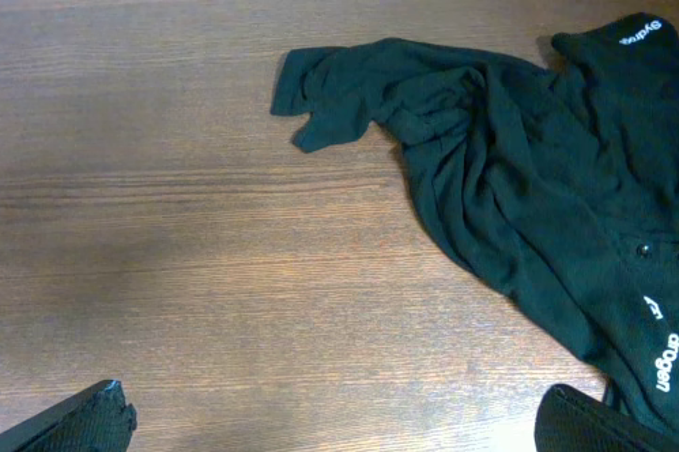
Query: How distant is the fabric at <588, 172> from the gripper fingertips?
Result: 42.5cm
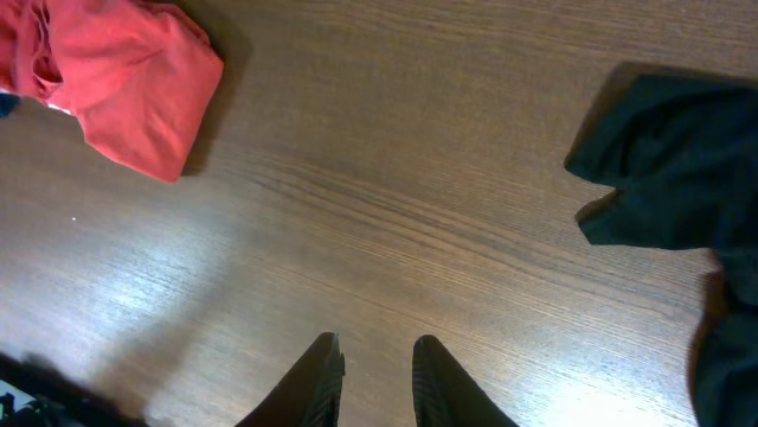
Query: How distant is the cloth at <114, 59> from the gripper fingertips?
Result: 39.9cm
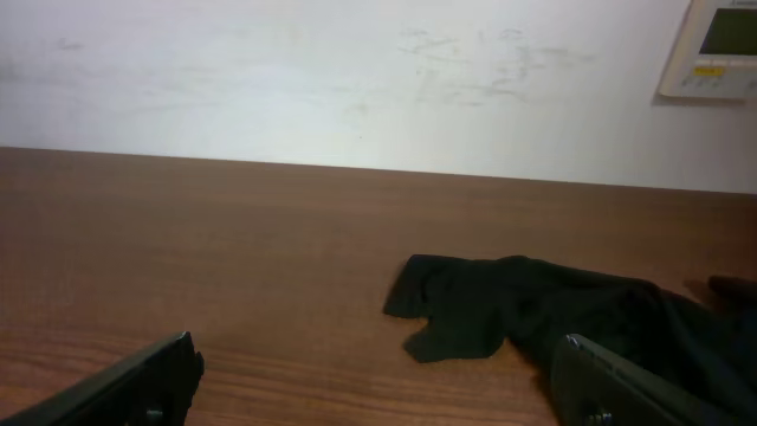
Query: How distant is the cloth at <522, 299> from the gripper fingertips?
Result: 26.7cm
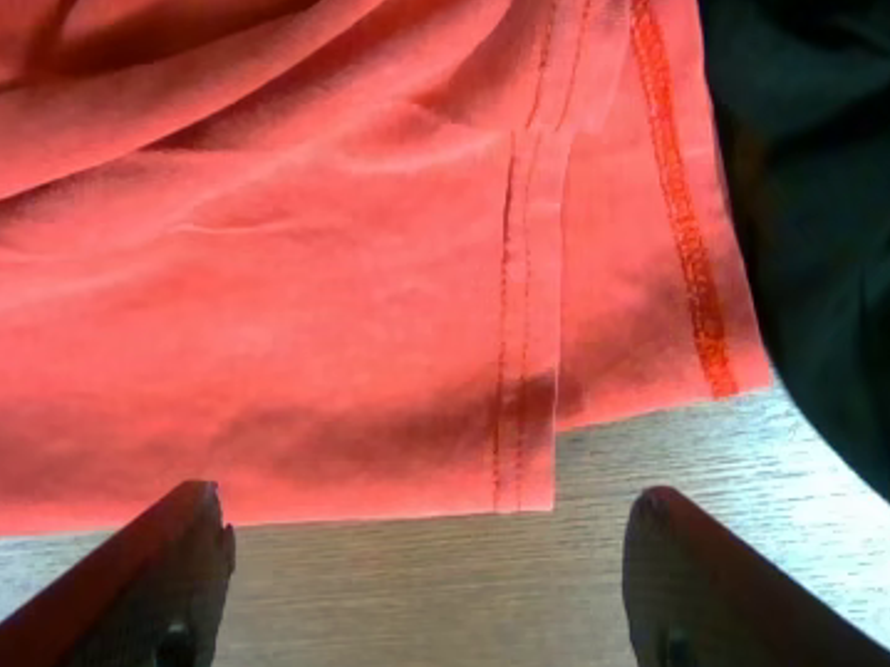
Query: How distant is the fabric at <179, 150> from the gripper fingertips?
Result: 10.7cm
